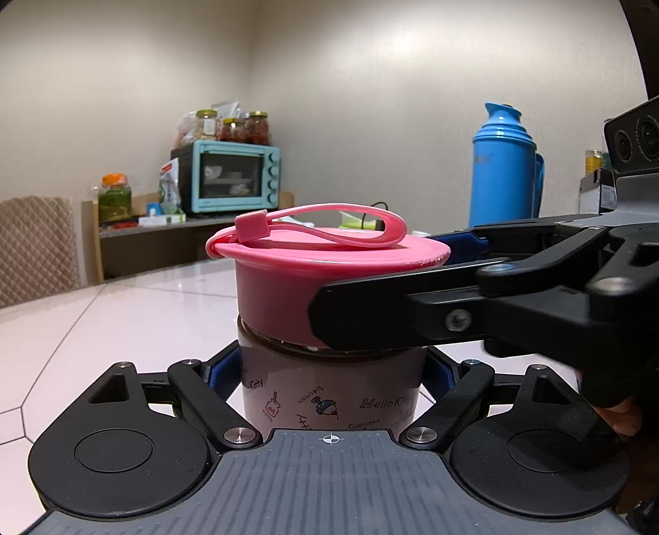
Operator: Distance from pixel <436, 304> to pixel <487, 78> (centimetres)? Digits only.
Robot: 107.9
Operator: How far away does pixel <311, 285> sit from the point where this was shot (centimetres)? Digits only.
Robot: 8.5
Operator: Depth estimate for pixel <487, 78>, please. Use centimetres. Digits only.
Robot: 78.0
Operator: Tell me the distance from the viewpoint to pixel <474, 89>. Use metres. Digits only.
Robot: 0.818
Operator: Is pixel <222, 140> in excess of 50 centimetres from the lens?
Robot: yes
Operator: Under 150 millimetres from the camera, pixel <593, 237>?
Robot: yes
